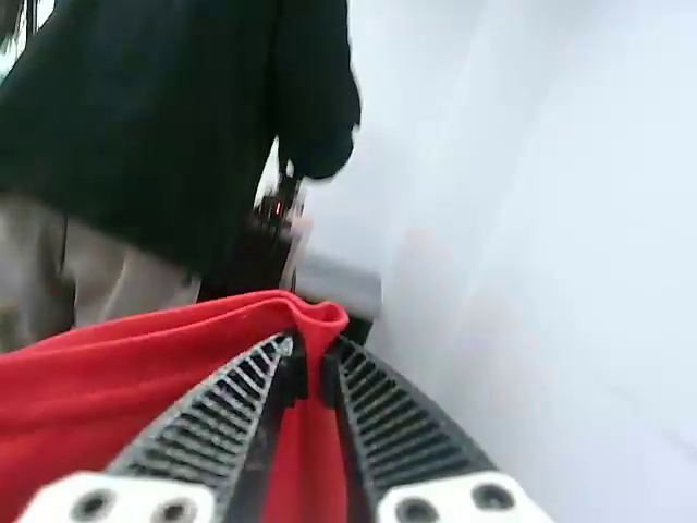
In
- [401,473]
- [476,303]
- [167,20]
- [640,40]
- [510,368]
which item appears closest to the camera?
[401,473]

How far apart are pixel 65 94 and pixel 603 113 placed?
0.812 m

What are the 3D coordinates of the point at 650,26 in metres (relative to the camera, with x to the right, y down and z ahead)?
(0.474, -0.352, 0.760)

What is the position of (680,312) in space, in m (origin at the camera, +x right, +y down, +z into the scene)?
(0.417, 0.070, 0.613)

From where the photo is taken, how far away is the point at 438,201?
1376mm

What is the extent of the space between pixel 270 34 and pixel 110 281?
1.357 ft

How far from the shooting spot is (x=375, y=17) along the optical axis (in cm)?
143.1

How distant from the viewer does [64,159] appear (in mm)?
639

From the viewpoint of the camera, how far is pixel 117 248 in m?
0.706

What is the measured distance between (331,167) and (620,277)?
0.468m

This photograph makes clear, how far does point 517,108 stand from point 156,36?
2.529 feet

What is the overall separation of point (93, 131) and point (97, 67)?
0.082 metres

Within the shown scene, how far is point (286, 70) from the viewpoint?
2.256 feet

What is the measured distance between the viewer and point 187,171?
68.8 cm

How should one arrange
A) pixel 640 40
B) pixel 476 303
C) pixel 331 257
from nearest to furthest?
pixel 640 40 → pixel 476 303 → pixel 331 257

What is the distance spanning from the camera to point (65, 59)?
629mm

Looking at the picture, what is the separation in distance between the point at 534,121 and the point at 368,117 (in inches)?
22.54

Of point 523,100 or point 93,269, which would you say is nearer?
point 93,269

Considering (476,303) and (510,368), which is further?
(476,303)

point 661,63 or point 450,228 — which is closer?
point 661,63

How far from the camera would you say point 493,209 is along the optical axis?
44.08 inches

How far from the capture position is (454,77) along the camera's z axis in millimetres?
1383

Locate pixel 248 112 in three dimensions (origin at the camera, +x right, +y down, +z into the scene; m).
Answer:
(-0.134, -0.204, 0.710)
